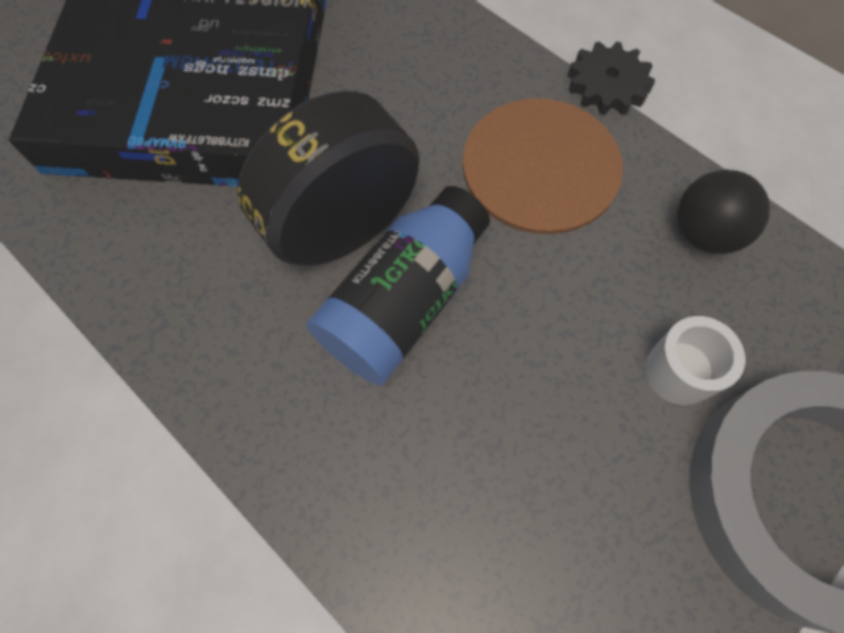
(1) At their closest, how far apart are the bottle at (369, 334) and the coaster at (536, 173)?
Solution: 0.7 inches
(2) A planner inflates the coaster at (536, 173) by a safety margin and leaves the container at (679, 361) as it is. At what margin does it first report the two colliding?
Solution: 2.9 inches
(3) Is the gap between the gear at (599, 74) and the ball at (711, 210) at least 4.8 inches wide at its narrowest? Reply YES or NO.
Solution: NO
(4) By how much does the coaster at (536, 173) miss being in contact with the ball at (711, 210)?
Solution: 1.3 inches
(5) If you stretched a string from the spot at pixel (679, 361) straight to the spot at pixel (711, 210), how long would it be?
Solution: 3.0 inches
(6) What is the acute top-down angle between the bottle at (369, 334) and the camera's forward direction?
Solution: 37 degrees
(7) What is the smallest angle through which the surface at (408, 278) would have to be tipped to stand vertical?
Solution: 72 degrees
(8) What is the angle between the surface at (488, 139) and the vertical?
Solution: 90 degrees
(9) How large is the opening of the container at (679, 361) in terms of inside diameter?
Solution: 1.0 inches
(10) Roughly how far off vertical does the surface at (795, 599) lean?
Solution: 90 degrees
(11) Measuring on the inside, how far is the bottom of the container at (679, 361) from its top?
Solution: 0.9 inches
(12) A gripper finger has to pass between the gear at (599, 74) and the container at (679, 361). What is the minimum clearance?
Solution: 5.6 inches
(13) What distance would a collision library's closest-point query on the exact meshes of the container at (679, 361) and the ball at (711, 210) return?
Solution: 1.7 inches
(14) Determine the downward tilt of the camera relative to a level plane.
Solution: 68 degrees
